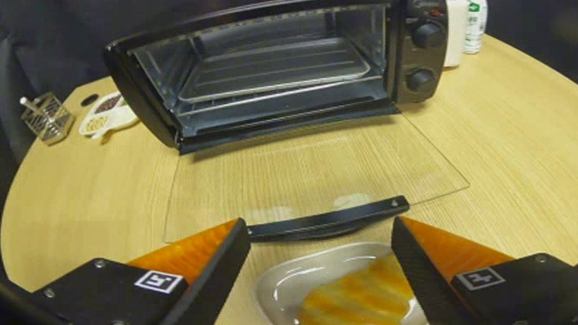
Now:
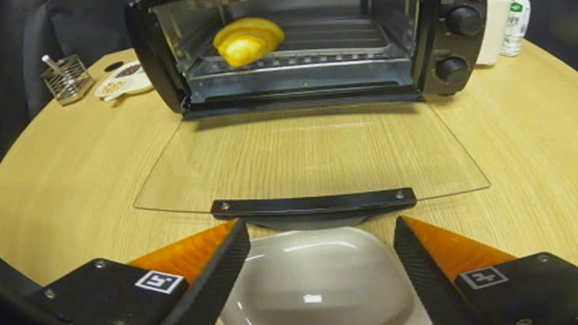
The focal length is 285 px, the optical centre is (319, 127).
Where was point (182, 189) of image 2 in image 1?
[196, 219]
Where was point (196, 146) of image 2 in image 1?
[198, 177]
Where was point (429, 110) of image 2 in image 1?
[405, 120]
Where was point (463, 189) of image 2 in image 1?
[449, 190]
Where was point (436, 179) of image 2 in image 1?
[423, 183]
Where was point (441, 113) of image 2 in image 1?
[415, 121]
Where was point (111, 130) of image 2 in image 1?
[106, 170]
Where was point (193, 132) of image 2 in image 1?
[191, 164]
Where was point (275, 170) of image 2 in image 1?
[278, 193]
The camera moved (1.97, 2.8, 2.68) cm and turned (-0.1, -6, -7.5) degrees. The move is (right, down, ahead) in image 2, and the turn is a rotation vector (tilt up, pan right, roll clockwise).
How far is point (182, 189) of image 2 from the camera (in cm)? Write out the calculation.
Same point in image 1: (196, 219)
Lens distortion: too large to triangulate
Estimated depth ≈ 25.8 cm
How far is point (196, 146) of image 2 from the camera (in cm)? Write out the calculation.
Same point in image 1: (198, 177)
Lens distortion: too large to triangulate
Estimated depth ≈ 31.4 cm
